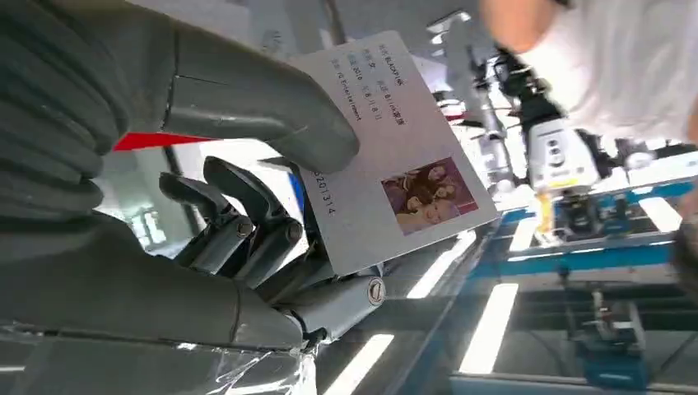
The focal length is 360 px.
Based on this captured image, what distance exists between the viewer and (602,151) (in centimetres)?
165.5

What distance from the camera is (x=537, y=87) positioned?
68.17 inches

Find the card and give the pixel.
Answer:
(396, 155)
